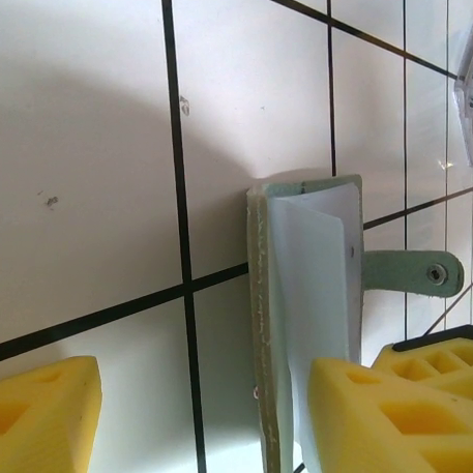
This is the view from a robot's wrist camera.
Before approaching the holder at (309, 287), how far must I move horizontally and vertically to be lined up? Answer in a sentence. You point straight at the holder at (309, 287) after moving 0.032 m right and 0.002 m up.
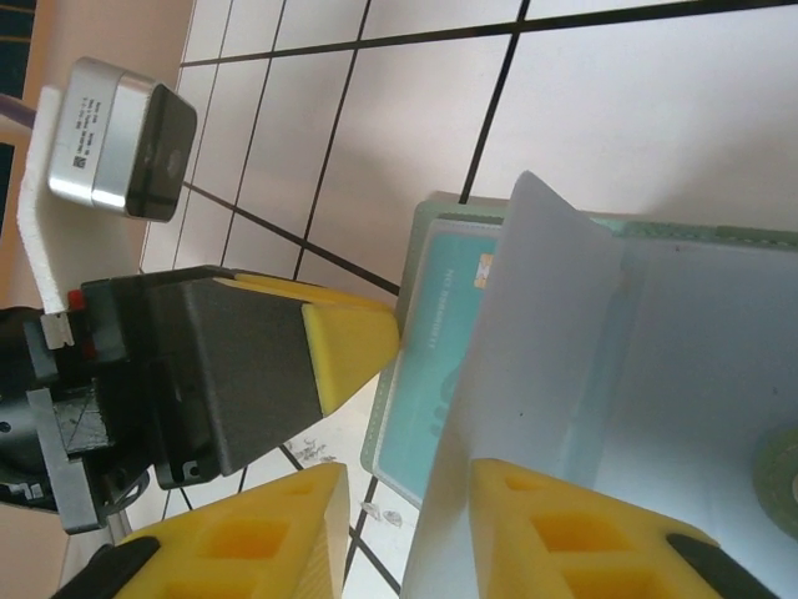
Before approaching the pale sheet at (549, 325), how far must I move horizontally and vertically to be lined up? Answer in a sentence. You point straight at the pale sheet at (549, 325) after moving 0.032 m right and 0.018 m up.
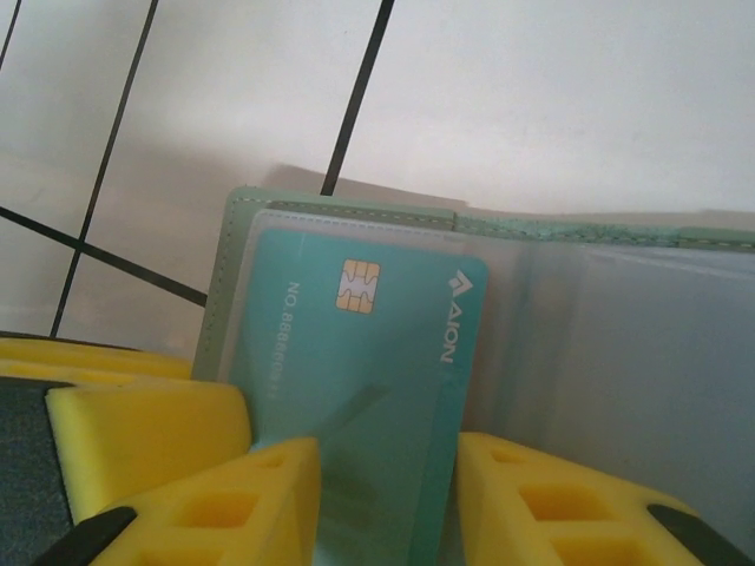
Before approaching the card holder at (614, 330), how far must I move horizontally and vertically to be lined up? Answer in a sentence. You point straight at the card holder at (614, 330) after moving 0.044 m right and 0.025 m up.
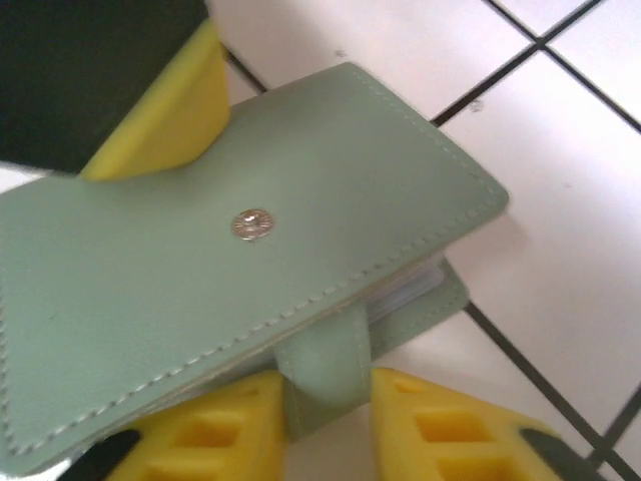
Before approaching the closing strap at (321, 366), how far must I move horizontally and vertically to be lined up? Answer in a sentence. You point straight at the closing strap at (321, 366) after moving 0.002 m left and 0.013 m up.
